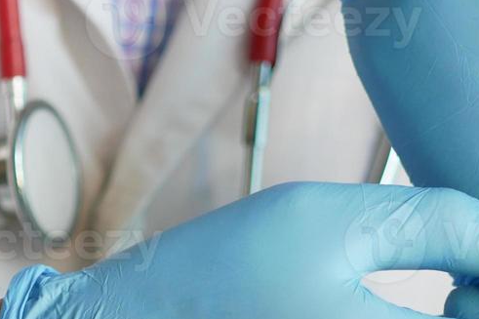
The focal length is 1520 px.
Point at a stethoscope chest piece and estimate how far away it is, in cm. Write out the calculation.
Pixel: (22, 183)
Edge pixels: (19, 85), (37, 235)
Apparent size = √((37 − 19)² + (235 − 85)²) = 151 px
Actual size ≈ 5.2 cm
Depth = focal length × actual size ÷ apparent size = 1520 × 5.2 ÷ 151 = 52.3 cm
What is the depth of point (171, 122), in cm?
54.1
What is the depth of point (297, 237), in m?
0.428
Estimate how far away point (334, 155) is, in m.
0.570
